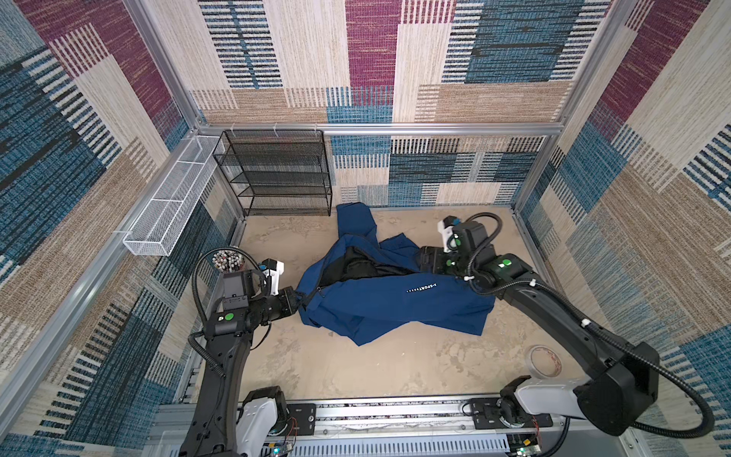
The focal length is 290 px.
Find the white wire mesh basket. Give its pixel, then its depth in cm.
(155, 232), 71.3 cm
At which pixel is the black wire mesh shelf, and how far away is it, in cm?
(271, 172), 111.9 cm
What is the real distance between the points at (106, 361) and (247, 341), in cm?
36.5
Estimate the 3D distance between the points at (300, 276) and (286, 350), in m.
0.235
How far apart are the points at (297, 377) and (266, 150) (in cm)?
76.4
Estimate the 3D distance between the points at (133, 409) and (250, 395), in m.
0.299
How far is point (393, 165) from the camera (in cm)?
110.4
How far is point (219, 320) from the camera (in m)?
0.534
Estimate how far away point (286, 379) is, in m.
0.818
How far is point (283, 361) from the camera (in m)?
0.846
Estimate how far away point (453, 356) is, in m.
0.848
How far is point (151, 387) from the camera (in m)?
0.753
